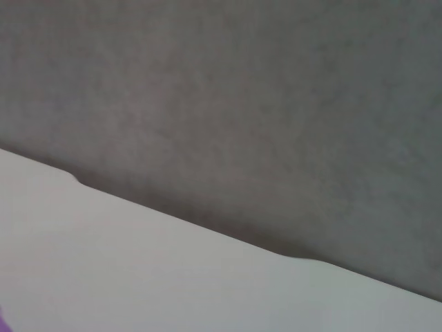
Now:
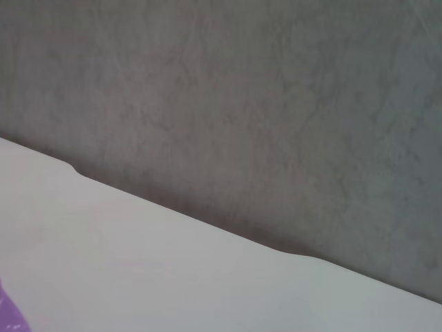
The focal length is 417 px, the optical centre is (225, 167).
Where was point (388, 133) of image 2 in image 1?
[388, 134]
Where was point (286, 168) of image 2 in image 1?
[287, 172]
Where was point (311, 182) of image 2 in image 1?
[313, 186]
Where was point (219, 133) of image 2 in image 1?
[219, 138]
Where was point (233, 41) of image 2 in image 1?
[231, 46]
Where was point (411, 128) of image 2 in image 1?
[412, 129]
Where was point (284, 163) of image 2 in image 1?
[285, 167]
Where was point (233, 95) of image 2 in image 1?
[232, 100]
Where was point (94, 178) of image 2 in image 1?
[95, 186]
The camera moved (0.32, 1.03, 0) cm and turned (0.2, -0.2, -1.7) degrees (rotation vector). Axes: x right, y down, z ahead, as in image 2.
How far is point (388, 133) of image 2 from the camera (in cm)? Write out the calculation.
Same point in image 1: (388, 134)
Lens distortion: small
Corrected for the turn = (388, 134) rotated by (-0.2, 0.2, 1.7) degrees = (391, 140)
Parallax in y = 140 - 133 = 7 px, too small to triangulate
Estimated depth ≈ 51.2 cm
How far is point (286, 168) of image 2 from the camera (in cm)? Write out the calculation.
Same point in image 1: (287, 172)
Lens distortion: small
Corrected for the turn = (287, 172) rotated by (-0.2, 0.2, 1.7) degrees = (288, 175)
Parallax in y = 175 - 168 = 7 px, too small to triangulate
Estimated depth ≈ 58.4 cm
